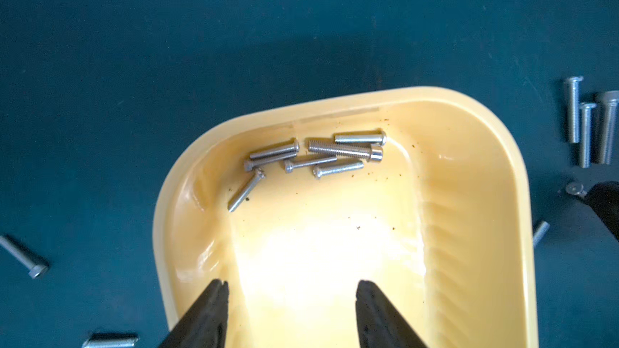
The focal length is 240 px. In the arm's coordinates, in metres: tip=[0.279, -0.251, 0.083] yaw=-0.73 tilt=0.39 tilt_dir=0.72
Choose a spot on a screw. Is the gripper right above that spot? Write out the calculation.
Screw: at (36, 268)
Spot straight below the gripper: (288, 229)
Error right in the image ≈ -0.169 m
Error up in the image ≈ -0.022 m
Image right, in the arm's axes = (cos(yaw), sin(yaw)) = (cos(-0.73), sin(-0.73)) = (0.745, -0.667)
Image up, in the arm's axes = (-sin(yaw), cos(yaw)) = (0.667, 0.745)
Move = error right * image right + error up * image up = -0.169 * (0.745, -0.667) + (-0.022) * (0.667, 0.745) = (-0.141, 0.096) m
Goal = tip + move = (0.279, -0.251) + (-0.141, 0.096) = (0.138, -0.155) m
Length of the move = sqrt((-0.141)^2 + 0.096^2) = 0.171 m
Lined up (within 0.02 m)? 0.171 >= 0.02, so no
